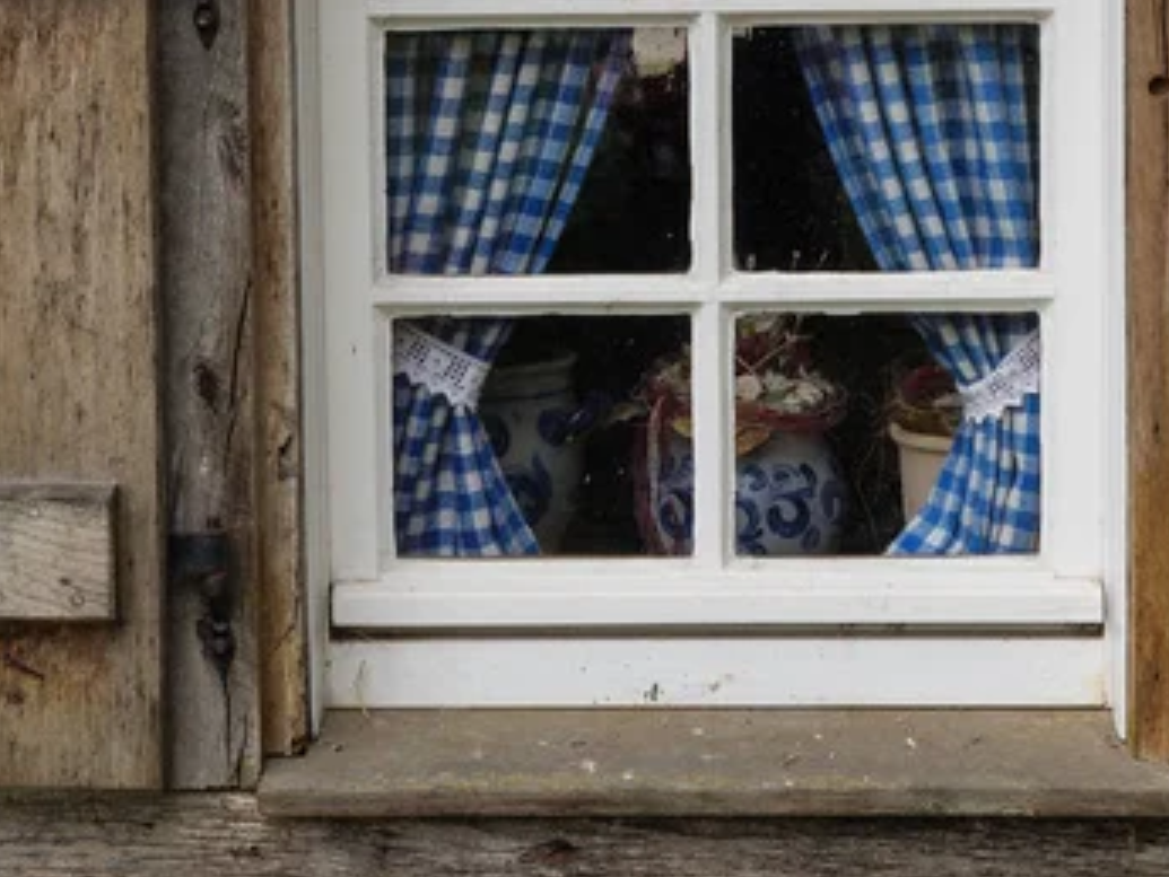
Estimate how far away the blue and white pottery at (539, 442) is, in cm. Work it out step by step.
Edges: (525, 361), (544, 554)
Actual span ≈ 23.5 cm
Apparent span = √((544 − 525)² + (554 − 361)²) = 194 px
Focal length ≈ 2360 px
Distance = focal length × actual span ÷ apparent span = 2360 × 23.5 ÷ 194 = 285.9 cm
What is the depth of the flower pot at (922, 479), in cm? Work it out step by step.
Edges: (895, 423), (911, 520)
Actual span ≈ 11.9 cm
Apparent span = √((911 − 895)² + (520 − 423)²) = 98 px
Distance = focal length × actual span ÷ apparent span = 2360 × 11.9 ÷ 98 = 286.6 cm
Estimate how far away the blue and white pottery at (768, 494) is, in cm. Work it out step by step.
Edges: (649, 495), (846, 495)
Actual span ≈ 23.9 cm
Apparent span = 846 − 649 = 197 px
Distance = focal length × actual span ÷ apparent span = 2360 × 23.9 ÷ 197 = 286.3 cm
